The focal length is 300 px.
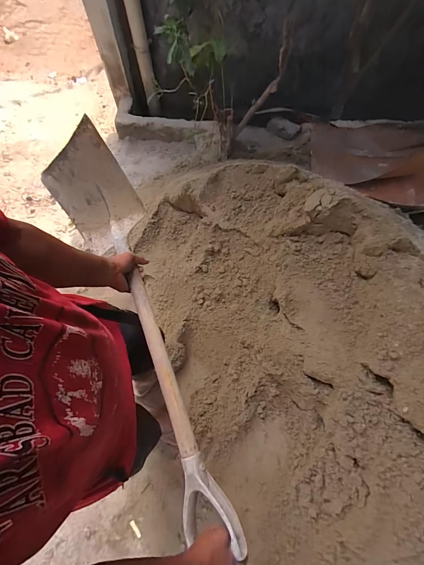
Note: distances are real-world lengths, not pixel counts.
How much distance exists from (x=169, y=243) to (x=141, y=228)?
0.532 ft

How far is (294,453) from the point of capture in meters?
1.168

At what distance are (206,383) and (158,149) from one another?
1.505 metres

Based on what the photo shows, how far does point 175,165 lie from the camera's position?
1.959 m

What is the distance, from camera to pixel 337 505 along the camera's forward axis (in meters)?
1.061

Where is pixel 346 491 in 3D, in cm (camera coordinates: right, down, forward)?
(46.0, 71.4, 106.7)

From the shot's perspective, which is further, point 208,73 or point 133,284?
point 208,73

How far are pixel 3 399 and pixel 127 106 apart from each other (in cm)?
219.3

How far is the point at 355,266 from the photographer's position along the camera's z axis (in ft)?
3.778

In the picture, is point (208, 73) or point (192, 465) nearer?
point (192, 465)

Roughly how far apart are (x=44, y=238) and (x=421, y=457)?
3.989ft

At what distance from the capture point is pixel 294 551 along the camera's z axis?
41.87 inches

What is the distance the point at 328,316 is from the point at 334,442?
1.469 feet

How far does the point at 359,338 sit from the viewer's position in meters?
1.088

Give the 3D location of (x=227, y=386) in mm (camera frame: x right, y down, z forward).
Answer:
(66, 436, 1294)

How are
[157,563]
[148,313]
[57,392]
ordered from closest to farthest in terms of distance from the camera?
[57,392], [157,563], [148,313]

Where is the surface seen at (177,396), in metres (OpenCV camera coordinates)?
(-0.071, 0.237, 0.635)

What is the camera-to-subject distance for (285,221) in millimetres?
1250

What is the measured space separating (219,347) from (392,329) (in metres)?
0.663

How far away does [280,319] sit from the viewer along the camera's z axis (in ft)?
3.993

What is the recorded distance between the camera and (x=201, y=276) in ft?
4.665

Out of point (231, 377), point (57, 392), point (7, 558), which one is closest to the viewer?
point (7, 558)

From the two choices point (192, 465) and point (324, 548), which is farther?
point (324, 548)
